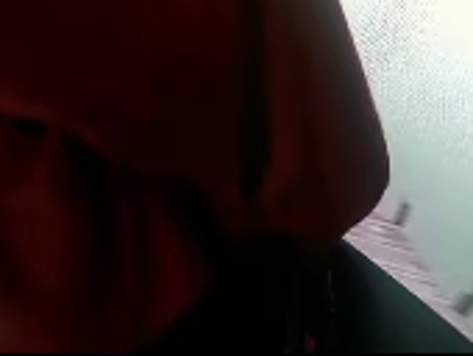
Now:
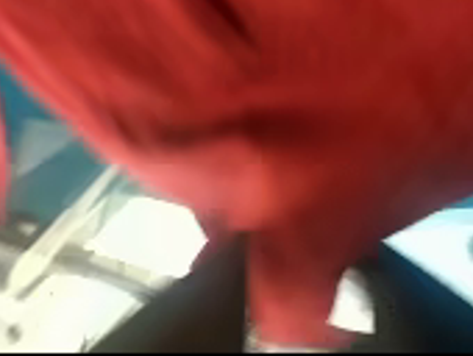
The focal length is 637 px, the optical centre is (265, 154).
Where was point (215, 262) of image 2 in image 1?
on the gripper
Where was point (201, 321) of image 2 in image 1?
on the gripper
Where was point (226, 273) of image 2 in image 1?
on the gripper
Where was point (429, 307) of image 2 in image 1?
on the gripper
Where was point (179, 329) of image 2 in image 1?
on the gripper
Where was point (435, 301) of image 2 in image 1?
on the gripper
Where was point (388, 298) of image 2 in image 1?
on the gripper
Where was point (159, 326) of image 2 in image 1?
on the gripper
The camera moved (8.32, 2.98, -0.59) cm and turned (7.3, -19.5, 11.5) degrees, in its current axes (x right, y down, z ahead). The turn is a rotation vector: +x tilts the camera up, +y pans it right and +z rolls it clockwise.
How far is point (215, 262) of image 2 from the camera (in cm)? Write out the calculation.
In image 1: it moves with the camera, so can't triangulate
Depth ≈ 14.0 cm
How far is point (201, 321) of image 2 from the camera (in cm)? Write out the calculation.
In image 1: it moves with the camera, so can't triangulate
Depth ≈ 11.3 cm
